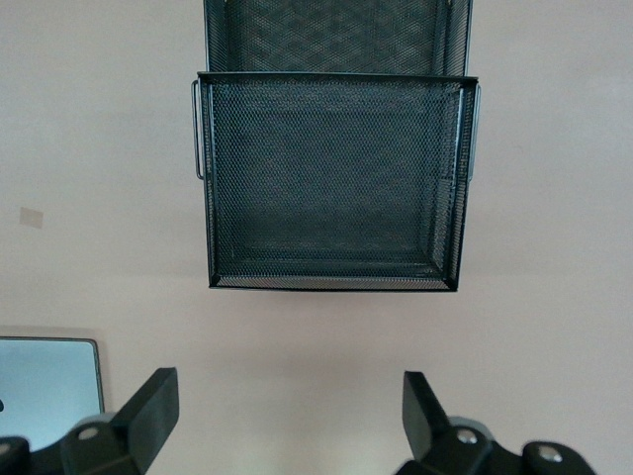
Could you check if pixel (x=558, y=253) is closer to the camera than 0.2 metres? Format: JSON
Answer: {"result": false}
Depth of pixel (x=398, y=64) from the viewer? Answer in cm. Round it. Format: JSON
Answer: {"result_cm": 47}
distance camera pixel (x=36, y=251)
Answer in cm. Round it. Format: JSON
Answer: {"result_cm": 53}
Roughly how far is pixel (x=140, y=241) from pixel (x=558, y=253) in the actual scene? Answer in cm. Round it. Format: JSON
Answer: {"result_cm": 58}
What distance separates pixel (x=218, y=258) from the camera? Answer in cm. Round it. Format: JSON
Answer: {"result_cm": 39}
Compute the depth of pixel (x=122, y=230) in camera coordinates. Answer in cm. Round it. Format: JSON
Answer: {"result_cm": 52}
